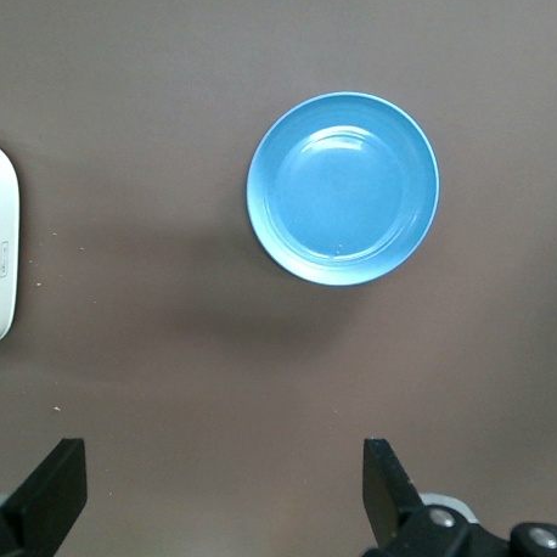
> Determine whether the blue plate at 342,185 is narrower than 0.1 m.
No.
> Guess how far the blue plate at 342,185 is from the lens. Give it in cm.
About 50.3 cm.
